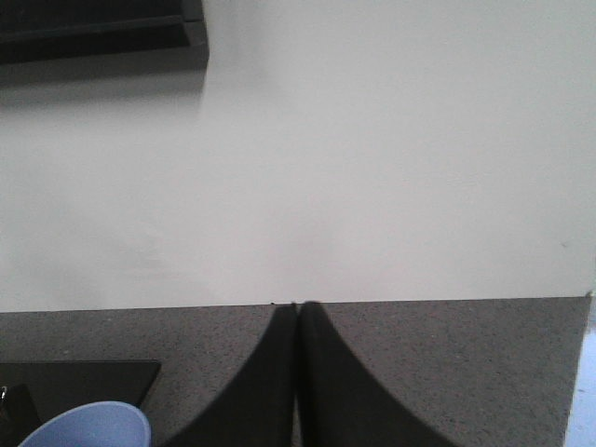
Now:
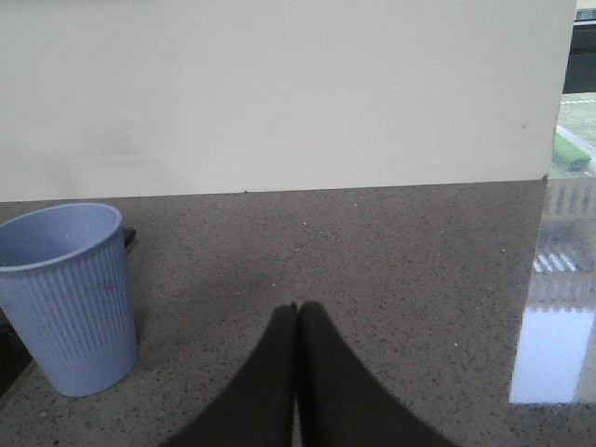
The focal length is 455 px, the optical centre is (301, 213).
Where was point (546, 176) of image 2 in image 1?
[589, 293]
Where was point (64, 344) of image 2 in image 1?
out of view
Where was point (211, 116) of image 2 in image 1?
[237, 232]
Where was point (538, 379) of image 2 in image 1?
out of view
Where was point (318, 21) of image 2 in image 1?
[346, 145]
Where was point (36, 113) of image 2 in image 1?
[62, 230]
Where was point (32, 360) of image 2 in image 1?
out of view
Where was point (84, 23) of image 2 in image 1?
[111, 148]
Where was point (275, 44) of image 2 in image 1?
[302, 165]
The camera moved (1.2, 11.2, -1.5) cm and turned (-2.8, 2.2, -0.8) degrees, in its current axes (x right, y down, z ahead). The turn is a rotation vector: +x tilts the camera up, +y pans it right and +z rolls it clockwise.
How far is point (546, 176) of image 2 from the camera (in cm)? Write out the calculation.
Same point in image 1: (589, 293)
Lens distortion: small
Without the rotation = (589, 293) rotated by (2.8, -2.2, 0.8) degrees = (562, 272)
Shift in y = 272 - 176 = 96 px
Pixels from centre = 272 - 213 = 59 px
Depth = (focal length * move down - pixels from centre * move ahead) / shift = (455 * 11.2 - 59 * (-1.5)) / 96 = (5096 - (-88.5)) / 96 = 5184.5 / 96 = 54.0 cm
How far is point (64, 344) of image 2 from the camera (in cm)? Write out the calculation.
Same point in image 1: out of view, so can't triangulate
Depth by eye ~ 26.8 cm
